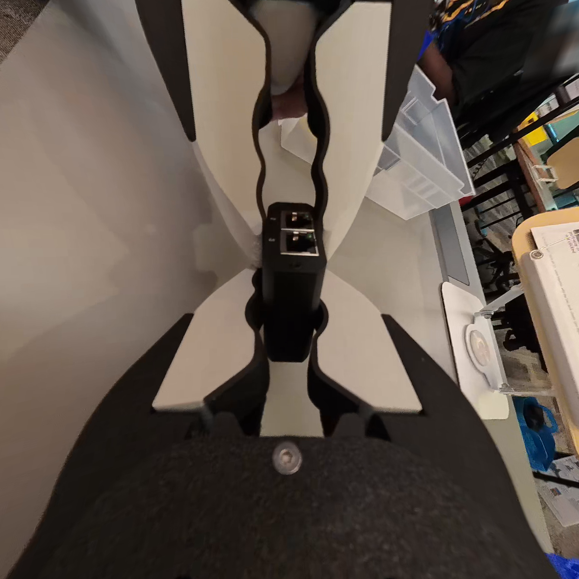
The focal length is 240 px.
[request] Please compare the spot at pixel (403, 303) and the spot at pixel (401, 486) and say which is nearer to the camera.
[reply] the spot at pixel (401, 486)
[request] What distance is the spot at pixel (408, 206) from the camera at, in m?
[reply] 0.397 m
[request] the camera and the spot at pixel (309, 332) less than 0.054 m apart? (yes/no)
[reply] no
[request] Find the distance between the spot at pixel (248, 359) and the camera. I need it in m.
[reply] 0.074 m
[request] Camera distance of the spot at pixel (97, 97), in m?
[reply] 0.196 m
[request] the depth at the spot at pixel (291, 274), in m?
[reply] 0.083 m
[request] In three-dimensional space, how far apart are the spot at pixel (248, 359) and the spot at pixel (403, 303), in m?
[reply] 0.333 m
